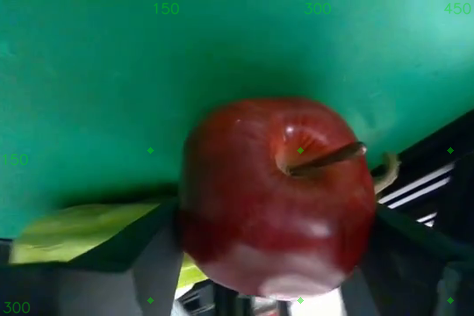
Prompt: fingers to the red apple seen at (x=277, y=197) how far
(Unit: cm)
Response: 3.5cm.

